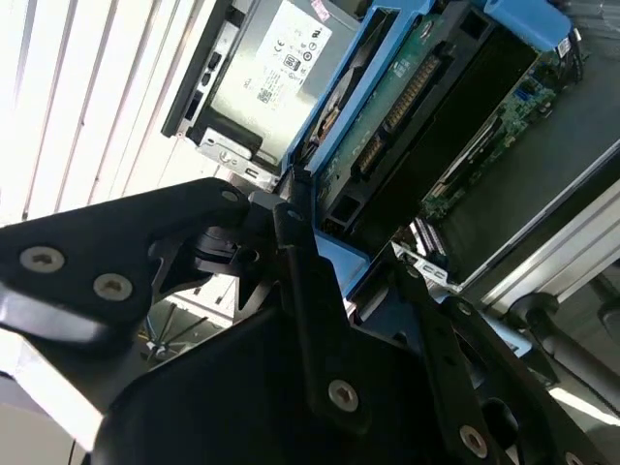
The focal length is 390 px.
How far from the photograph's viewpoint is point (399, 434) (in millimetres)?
70

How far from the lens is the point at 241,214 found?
0.11 meters

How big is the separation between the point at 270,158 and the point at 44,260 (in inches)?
11.41

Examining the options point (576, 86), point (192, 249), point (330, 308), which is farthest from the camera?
point (576, 86)

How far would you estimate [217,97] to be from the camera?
31.9cm

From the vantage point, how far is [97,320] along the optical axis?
6.2 cm

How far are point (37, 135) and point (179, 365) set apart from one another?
0.58 metres

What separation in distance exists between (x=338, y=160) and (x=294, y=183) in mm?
19

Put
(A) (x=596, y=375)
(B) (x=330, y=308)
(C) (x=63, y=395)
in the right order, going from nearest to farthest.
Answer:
(C) (x=63, y=395)
(B) (x=330, y=308)
(A) (x=596, y=375)

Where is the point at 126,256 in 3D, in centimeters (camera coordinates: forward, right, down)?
(7.5, -3.6, 0.5)

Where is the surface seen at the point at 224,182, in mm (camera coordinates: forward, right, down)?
(113, -25, -14)

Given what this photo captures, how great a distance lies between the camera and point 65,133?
50.4 centimetres

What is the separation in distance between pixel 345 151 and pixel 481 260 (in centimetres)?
31.7

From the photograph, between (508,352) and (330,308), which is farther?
(508,352)

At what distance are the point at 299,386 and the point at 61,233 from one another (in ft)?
0.17

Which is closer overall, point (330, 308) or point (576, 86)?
point (330, 308)

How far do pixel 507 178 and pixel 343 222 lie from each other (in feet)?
1.29

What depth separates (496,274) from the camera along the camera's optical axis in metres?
0.39

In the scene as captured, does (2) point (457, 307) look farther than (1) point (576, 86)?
No

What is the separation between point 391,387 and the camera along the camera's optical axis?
79 millimetres

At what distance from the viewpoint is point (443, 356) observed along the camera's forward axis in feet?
0.28

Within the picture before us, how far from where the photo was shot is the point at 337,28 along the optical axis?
0.950 ft

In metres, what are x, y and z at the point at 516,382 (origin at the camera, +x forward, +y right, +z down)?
(0.096, 0.053, 0.038)
